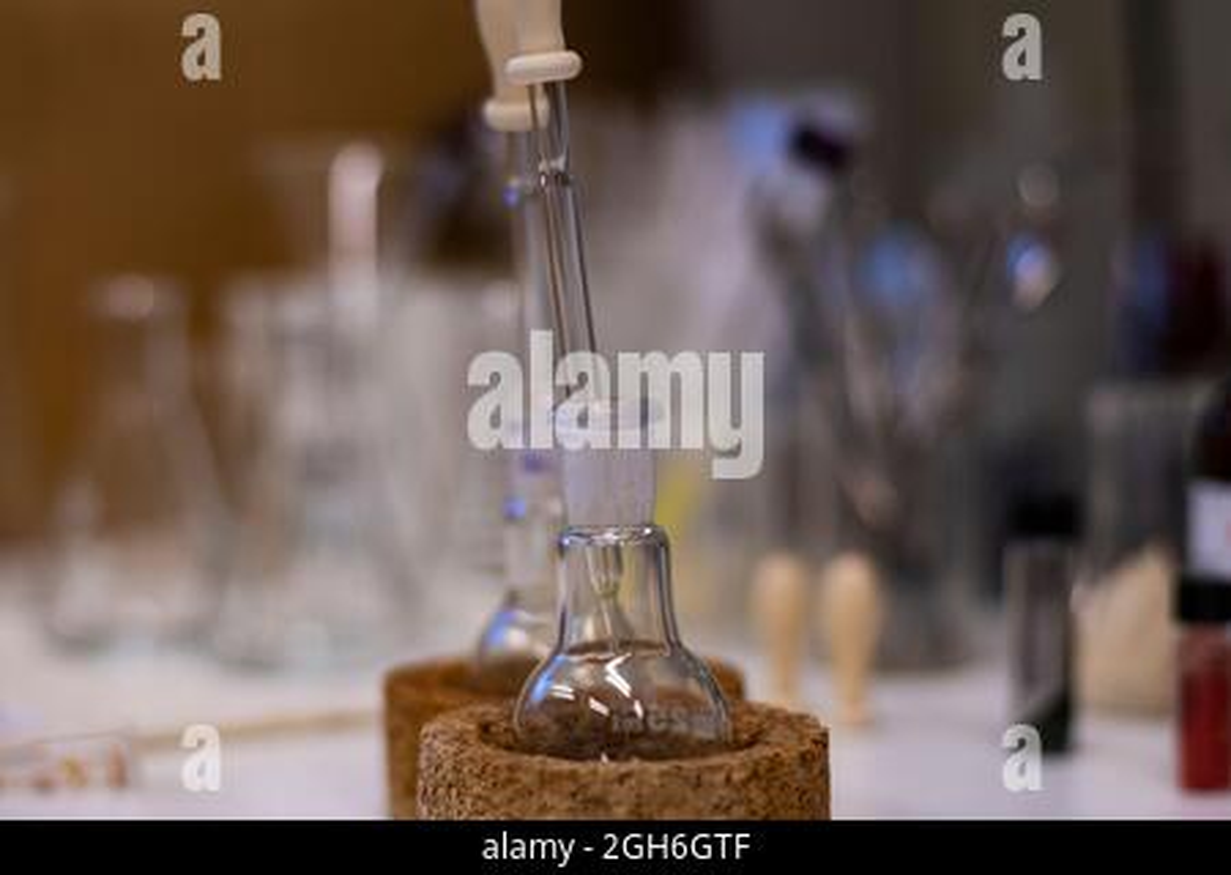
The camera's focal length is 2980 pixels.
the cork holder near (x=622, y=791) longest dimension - 0.086m
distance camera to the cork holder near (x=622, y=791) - 0.627m
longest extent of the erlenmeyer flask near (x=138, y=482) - 0.126m
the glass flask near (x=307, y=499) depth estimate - 0.966m
